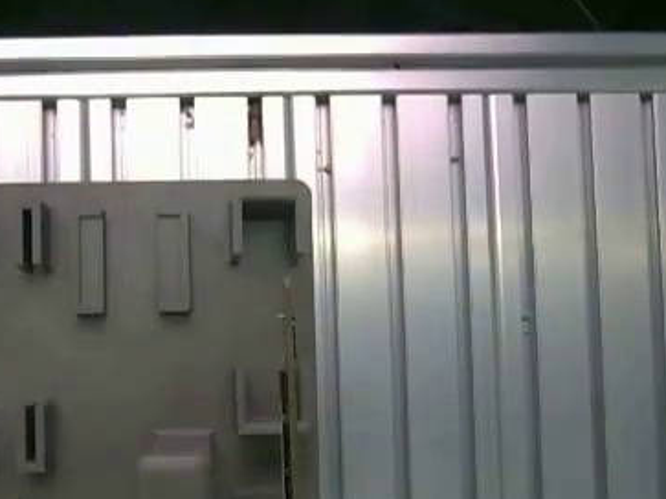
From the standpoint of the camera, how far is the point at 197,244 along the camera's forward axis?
40.8 centimetres

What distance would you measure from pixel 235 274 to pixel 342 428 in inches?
4.26

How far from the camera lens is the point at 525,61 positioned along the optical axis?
0.464 metres

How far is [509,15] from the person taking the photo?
1375mm

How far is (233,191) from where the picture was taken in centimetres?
41.6

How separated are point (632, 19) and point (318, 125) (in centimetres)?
116.9

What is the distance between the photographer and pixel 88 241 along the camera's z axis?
1.280ft

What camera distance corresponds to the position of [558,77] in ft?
1.515

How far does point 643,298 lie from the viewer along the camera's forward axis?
0.455 meters

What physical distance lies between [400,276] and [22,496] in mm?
250

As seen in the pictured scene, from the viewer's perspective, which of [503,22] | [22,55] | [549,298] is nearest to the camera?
[22,55]

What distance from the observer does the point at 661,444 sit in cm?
44.6

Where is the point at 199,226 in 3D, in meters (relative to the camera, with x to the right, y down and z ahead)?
(-0.076, -0.013, 0.409)

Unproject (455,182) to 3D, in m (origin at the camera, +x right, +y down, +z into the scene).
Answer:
(0.073, -0.039, 0.451)

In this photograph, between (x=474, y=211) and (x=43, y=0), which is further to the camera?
(x=43, y=0)

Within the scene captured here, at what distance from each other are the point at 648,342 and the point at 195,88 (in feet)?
1.014

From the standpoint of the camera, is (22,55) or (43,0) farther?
(43,0)
